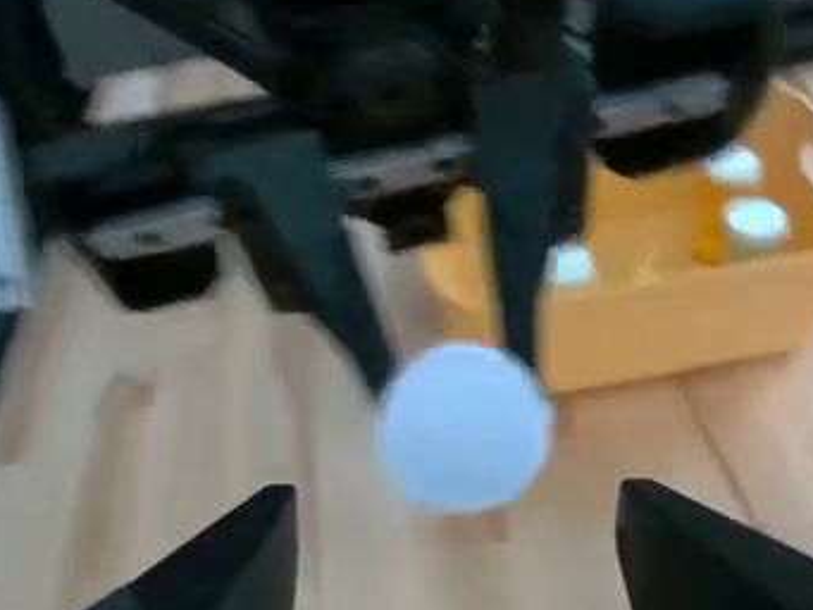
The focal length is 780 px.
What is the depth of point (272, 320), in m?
0.45
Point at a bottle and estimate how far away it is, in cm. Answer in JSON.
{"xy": [747, 177], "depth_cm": 37.9}
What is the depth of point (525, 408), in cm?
12.1
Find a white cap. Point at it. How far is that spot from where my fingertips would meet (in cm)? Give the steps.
Where the fingertips would meet: pixel (478, 523), depth ≈ 10.9 cm
White cap: pixel (466, 411), depth ≈ 12.0 cm
Forward = object depth - fingertip depth = 12.0 - 10.9 = 1.1 cm
Right of the fingertips ≈ -0.1 cm
Down from the fingertips ≈ -1.5 cm
Total distance = sqrt(forward^2 + right^2 + down^2) = sqrt(1.1^2 + (-0.1)^2 + (-1.5)^2) = 1.9 cm
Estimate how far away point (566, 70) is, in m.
0.17
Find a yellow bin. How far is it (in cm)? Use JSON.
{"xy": [673, 313], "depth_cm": 33.2}
